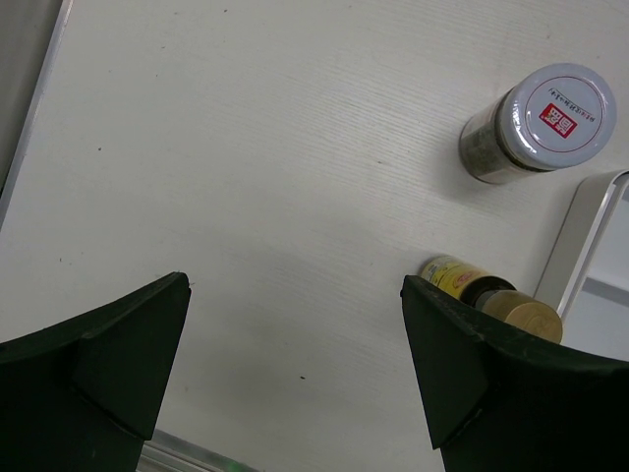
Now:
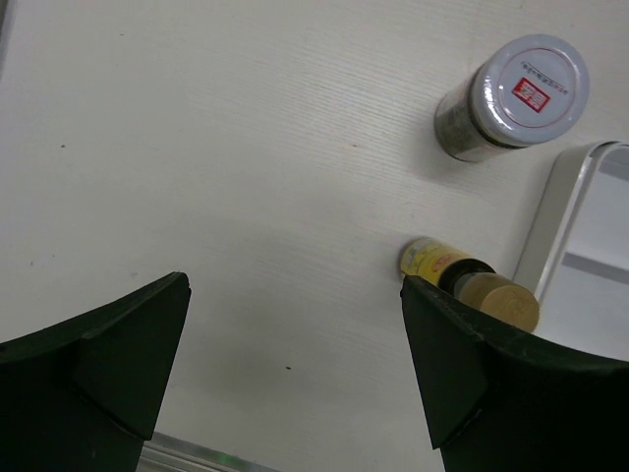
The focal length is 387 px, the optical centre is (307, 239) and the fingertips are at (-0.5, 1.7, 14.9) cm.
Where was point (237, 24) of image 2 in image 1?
[272, 41]
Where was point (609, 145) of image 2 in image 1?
out of view
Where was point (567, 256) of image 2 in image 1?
[588, 281]
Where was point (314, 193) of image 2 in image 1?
[337, 207]
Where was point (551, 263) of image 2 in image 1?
[572, 286]
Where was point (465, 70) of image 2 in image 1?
[491, 95]
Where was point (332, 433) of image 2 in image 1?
[341, 446]
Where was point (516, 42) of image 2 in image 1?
[544, 70]
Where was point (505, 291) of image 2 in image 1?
[528, 308]
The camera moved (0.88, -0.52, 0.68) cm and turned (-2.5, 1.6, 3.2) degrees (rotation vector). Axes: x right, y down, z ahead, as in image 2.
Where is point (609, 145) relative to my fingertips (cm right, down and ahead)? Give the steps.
Match in image 1: out of view, so can't triangulate
Estimated depth: about 26.7 cm
Right of the camera: about 21.2 cm
Down from the camera: about -6.6 cm
Offset = (right, down, depth) - fingertips = (21.2, -6.6, 26.7) - (-0.5, 1.7, 14.9) = (21.7, -8.3, 11.8) cm
Between the fingers? no
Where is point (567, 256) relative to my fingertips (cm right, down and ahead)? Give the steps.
Match in image 1: (588, 281)
Lens distortion: small
Corrected for the turn = (588, 281) rotated by (2.5, -1.6, -3.2) degrees = (572, 248)
Shift in y = 248 - 256 = -8 px, too small to triangulate
Estimated depth: about 30.9 cm
Right of the camera: about 21.1 cm
Down from the camera: about 1.3 cm
Offset = (right, down, depth) - fingertips = (21.1, 1.3, 30.9) - (-0.5, 1.7, 14.9) = (21.6, -0.4, 16.0) cm
Between the fingers? no
